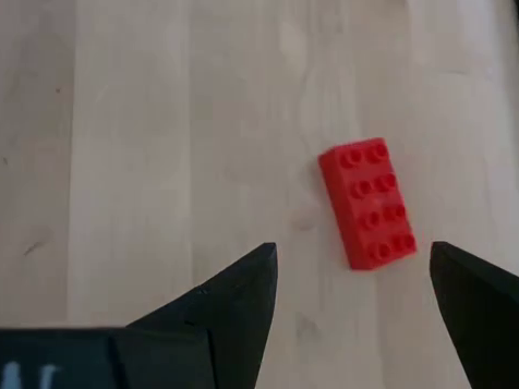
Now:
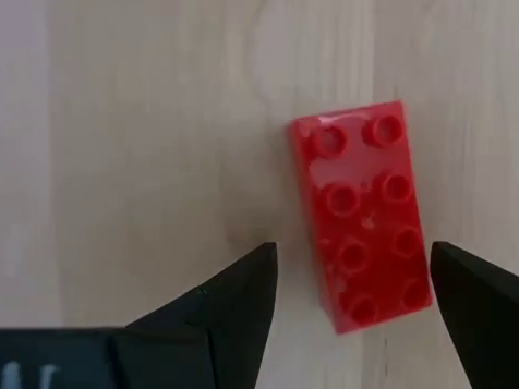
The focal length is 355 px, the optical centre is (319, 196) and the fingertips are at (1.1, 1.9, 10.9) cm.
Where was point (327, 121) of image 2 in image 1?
[347, 147]
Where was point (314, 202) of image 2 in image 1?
[346, 193]
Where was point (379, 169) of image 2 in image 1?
[378, 173]
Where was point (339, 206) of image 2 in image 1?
[361, 192]
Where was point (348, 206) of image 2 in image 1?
[366, 192]
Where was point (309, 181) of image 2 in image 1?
[343, 180]
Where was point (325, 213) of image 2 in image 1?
[353, 197]
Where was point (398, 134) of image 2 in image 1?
[387, 153]
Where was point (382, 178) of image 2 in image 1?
[380, 177]
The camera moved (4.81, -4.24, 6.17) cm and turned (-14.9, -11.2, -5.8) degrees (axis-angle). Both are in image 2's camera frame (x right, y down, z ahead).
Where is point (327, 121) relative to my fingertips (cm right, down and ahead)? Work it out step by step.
Match in image 1: (347, 147)
Lens distortion: small
Without the rotation = (347, 147) rotated by (14.9, 11.2, 5.8) degrees = (435, 50)
Parallax in x = 435 - 327 = 108 px
Pixels from centre = 435 - 319 = 116 px
Depth = (focal length × move right - pixels from centre × move ahead) / parallax = (355 × 4.81 - 116 × 6.17) / 108 = (1707.55 - 715.72) / 108 = 991.83 / 108 = 9.2 cm
Right of the camera = (x - centre x) × depth / focal length = (327 - 319) × 9.2 / 355 = 0.2 cm
Down from the camera = (y - centre y) × depth / focal length = (121 - 196) × 9.2 / 355 = -1.9 cm
Offset = (right, down, depth) - fingertips = (0.2, -1.9, 9.2) - (1.1, 1.9, 10.9) = (-0.9, -3.8, -1.7) cm
Between the fingers? no
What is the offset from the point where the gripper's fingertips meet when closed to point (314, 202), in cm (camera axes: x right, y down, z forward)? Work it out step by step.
Match in image 1: (346, 193)
Lens distortion: small
Without the rotation = (346, 193) rotated by (14.9, 11.2, 5.8) degrees = (426, 103)
Parallax in x = 426 - 314 = 112 px
Pixels from centre = 426 - 319 = 107 px
Depth = (focal length × move right - pixels from centre × move ahead) / parallax = (355 × 4.81 - 107 × 6.17) / 112 = (1707.55 - 660.19) / 112 = 1047.36 / 112 = 9.4 cm
Right of the camera = (x - centre x) × depth / focal length = (314 - 319) × 9.4 / 355 = -0.1 cm
Down from the camera = (y - centre y) × depth / focal length = (202 - 196) × 9.4 / 355 = 0.2 cm
Offset = (right, down, depth) - fingertips = (-0.1, 0.2, 9.4) - (1.1, 1.9, 10.9) = (-1.2, -1.7, -1.5) cm
Between the fingers? no
